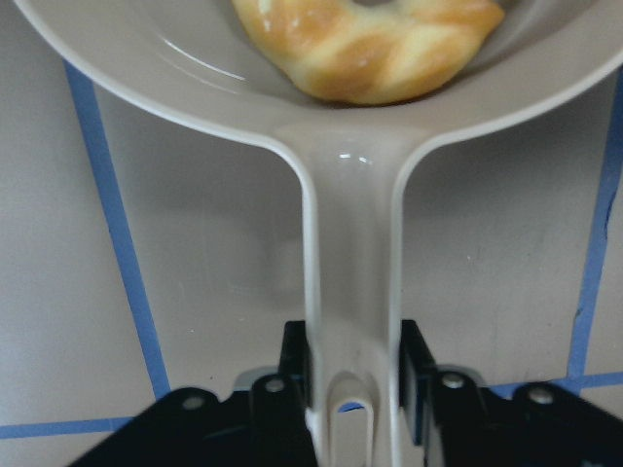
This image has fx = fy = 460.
the spot at pixel column 120, row 357 vs the spot at pixel column 129, row 136 closest: The spot at pixel column 129, row 136.
the spot at pixel column 203, row 175 range from camera: 0.211 m.
the spot at pixel column 331, row 357 depth value: 0.158 m.
the spot at pixel column 224, row 257 vs the spot at pixel column 340, row 334 nearer: The spot at pixel column 340, row 334.
sensor-to-spot at pixel column 446, row 203 distance: 0.221 m.
